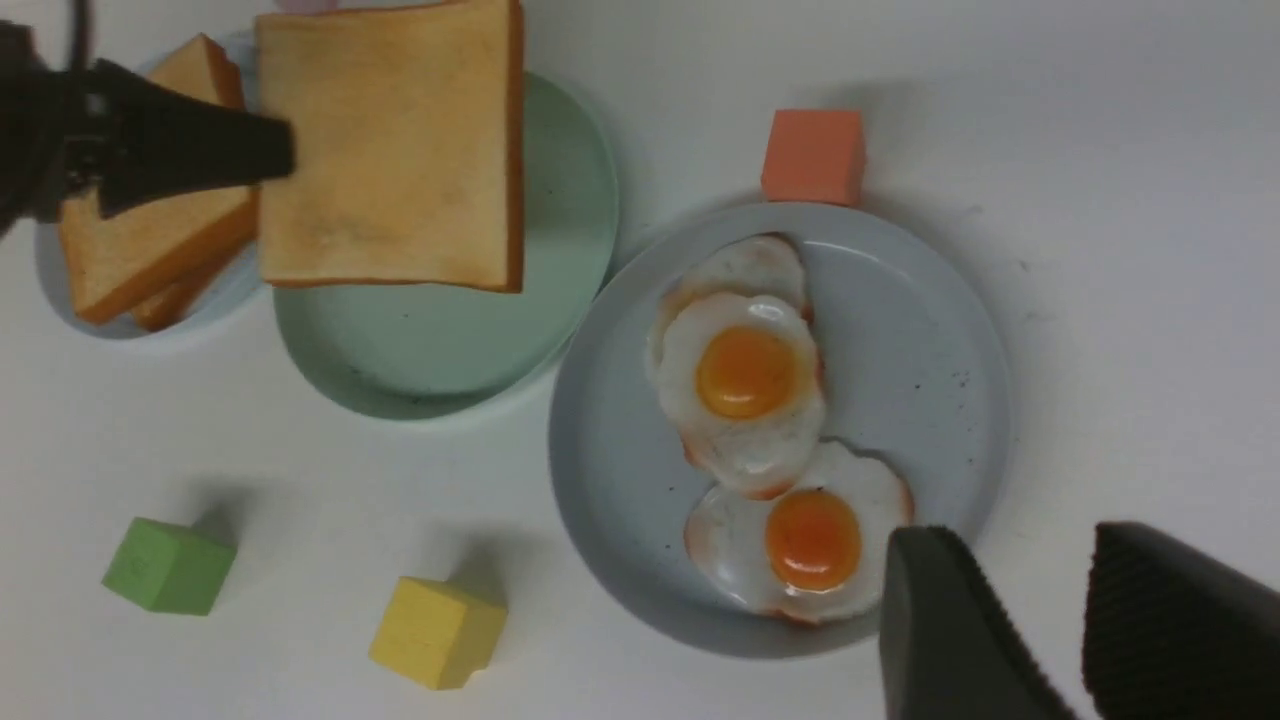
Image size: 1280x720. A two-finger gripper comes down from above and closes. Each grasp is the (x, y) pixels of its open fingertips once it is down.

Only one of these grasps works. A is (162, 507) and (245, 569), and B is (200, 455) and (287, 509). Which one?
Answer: A

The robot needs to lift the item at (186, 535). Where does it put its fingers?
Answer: [[163, 653], [250, 506]]

